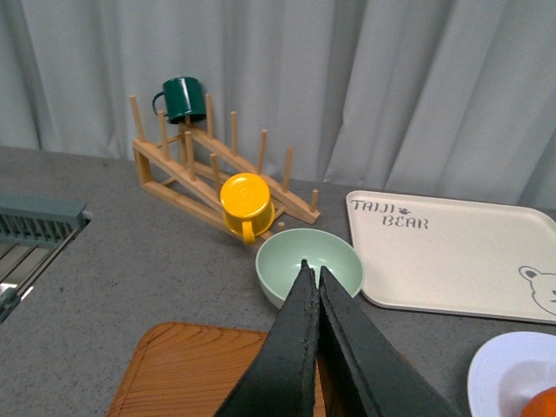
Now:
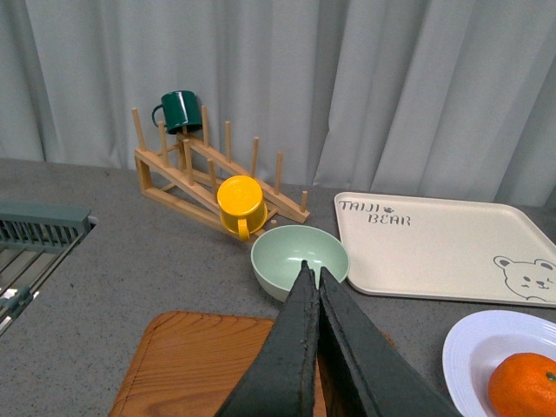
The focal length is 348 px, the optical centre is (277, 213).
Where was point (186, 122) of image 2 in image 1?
[189, 111]
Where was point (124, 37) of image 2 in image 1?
[123, 17]
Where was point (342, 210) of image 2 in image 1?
[355, 210]
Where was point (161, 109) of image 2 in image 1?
[162, 96]
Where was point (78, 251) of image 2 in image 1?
[70, 250]
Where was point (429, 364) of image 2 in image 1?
[451, 391]
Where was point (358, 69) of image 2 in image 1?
[378, 58]
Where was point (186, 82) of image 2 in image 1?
[190, 69]
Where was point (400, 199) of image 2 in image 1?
[417, 199]
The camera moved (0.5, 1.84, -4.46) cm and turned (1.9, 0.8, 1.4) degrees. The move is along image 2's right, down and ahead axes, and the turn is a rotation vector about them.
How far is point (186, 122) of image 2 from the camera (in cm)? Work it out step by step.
In image 1: (189, 111)
Lens distortion: small
Corrected for the turn = (189, 111) rotated by (-1.9, -0.8, -1.4) degrees = (182, 125)
Disparity in x = 182 − 186 = -4 px, too small to triangulate
Depth by eye ≈ 66.4 cm
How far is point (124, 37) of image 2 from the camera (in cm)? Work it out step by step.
In image 1: (123, 17)
Lens distortion: small
Corrected for the turn = (123, 17) rotated by (-1.9, -0.8, -1.4) degrees = (115, 35)
Disparity in x = 115 − 124 = -9 px, too small to triangulate
Depth by eye ≈ 62.8 cm
